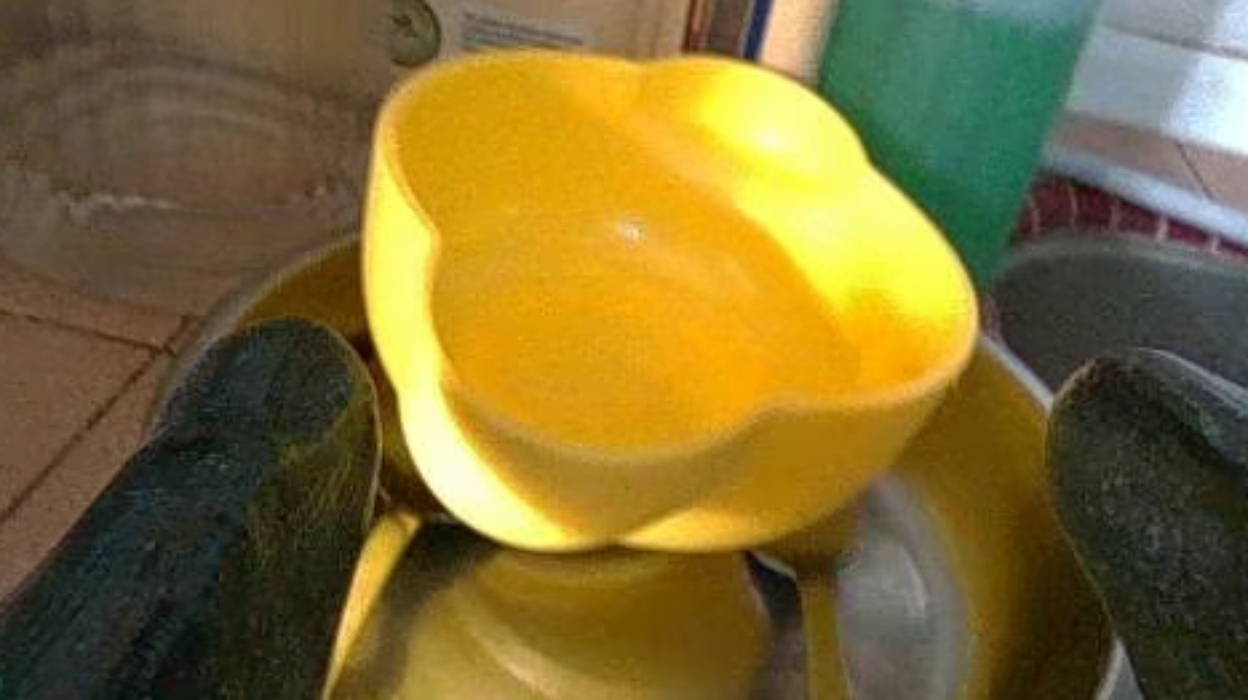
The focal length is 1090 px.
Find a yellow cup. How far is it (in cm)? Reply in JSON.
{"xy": [666, 321], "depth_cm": 21.1}
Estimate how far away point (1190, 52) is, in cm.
42.7
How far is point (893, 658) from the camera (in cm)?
18.8
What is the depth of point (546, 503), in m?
0.148
